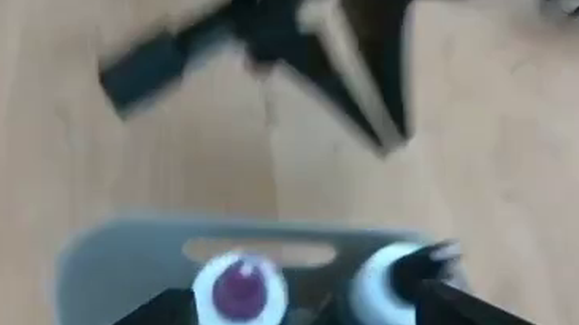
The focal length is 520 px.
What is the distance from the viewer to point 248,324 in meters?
0.139

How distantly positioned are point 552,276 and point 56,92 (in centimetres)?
28.5

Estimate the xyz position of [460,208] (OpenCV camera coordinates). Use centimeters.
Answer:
(9.3, 2.6, 28.4)

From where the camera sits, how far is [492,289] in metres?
0.259

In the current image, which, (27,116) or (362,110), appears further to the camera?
(27,116)

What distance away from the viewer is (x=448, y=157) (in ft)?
0.990

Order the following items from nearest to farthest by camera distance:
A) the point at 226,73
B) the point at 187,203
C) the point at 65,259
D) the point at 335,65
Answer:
the point at 65,259
the point at 335,65
the point at 187,203
the point at 226,73

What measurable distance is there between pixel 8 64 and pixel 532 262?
30.7 cm

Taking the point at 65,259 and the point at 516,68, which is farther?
the point at 516,68

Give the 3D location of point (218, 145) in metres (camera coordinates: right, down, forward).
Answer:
(-0.039, -0.009, 0.283)

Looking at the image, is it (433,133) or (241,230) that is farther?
(433,133)

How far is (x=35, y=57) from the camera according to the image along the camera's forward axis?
29.4 cm

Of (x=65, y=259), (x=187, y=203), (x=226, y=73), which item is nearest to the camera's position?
(x=65, y=259)

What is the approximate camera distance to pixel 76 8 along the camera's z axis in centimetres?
31.8

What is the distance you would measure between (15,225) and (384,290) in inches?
7.33

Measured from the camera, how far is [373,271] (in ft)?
0.493

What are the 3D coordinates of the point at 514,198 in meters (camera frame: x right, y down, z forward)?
(0.125, 0.021, 0.293)

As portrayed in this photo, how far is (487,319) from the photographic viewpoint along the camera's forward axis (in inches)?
3.35

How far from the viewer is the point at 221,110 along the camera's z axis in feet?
0.969

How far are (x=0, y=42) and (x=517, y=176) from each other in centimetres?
30.9

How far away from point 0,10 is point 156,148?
0.449 feet

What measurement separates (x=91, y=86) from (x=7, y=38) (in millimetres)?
61

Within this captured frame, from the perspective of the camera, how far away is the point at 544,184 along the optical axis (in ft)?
0.991
